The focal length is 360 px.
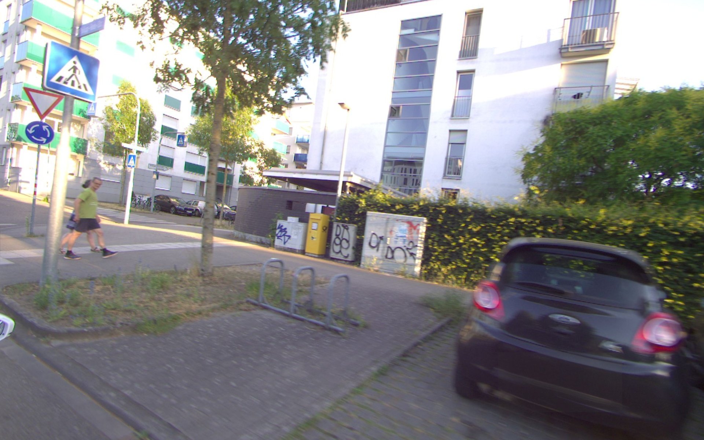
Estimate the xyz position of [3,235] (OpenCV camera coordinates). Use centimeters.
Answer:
(-932, 15, 963)

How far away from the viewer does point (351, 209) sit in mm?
10683

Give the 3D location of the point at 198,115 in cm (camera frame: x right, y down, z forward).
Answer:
(-320, -226, 744)

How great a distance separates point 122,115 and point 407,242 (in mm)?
25398

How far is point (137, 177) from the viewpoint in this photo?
3356cm

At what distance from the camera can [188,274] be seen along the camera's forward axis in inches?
258

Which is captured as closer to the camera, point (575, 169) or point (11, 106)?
point (575, 169)

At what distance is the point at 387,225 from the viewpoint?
9765mm

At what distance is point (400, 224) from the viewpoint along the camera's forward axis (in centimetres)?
958

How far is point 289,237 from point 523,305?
9.63 meters

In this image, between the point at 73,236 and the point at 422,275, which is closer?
the point at 73,236

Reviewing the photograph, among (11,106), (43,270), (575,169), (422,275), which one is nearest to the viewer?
(43,270)

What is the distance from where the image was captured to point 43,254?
25.1ft

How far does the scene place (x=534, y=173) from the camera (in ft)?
37.5

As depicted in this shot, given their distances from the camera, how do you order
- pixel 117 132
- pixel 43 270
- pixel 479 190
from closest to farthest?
pixel 43 270 < pixel 479 190 < pixel 117 132

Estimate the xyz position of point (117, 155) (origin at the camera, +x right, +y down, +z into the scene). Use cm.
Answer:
(-1811, -550, 2780)

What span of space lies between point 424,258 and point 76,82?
25.1ft

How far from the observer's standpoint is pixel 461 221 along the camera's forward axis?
8932mm

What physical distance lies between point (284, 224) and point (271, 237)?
1026mm

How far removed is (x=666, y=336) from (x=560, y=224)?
5.89 metres

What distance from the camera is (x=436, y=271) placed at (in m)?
9.14

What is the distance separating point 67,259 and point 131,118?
2269 cm

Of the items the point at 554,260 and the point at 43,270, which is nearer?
the point at 554,260
